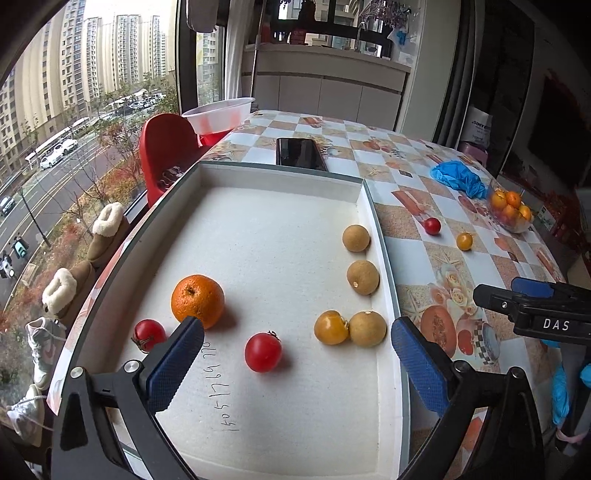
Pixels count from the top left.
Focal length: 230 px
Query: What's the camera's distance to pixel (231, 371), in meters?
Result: Roughly 0.129 meters.
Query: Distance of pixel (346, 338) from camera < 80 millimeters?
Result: No.
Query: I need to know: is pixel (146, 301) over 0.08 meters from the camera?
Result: Yes.
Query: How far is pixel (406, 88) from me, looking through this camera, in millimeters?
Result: Roughly 1150 millimeters.
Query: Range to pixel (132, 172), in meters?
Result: Roughly 1.401 meters.
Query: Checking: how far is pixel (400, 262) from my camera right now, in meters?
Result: Roughly 0.218 meters.
